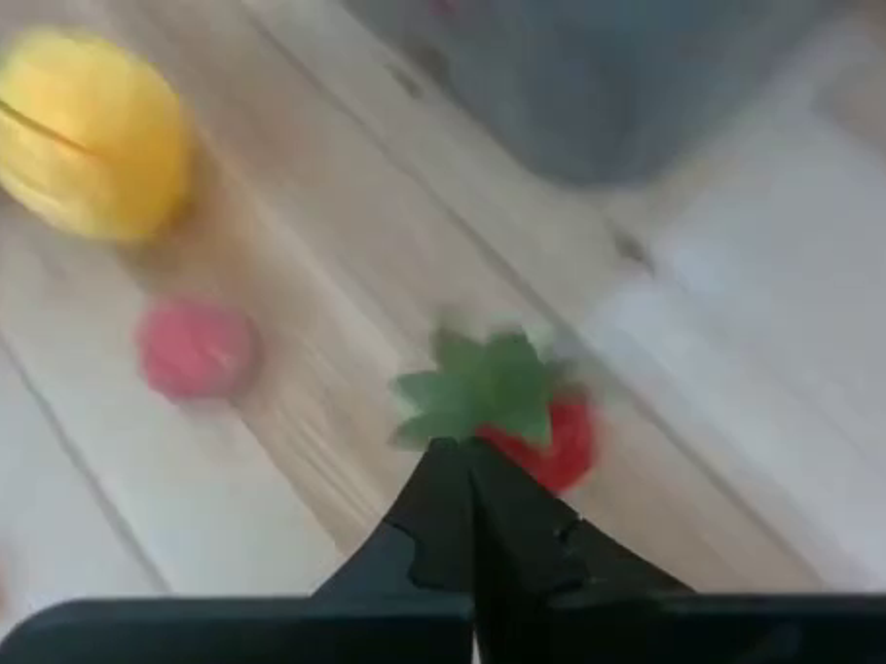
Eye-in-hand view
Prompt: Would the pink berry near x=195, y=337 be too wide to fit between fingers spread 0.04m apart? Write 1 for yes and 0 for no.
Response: 0

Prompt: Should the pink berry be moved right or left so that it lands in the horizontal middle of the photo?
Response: right

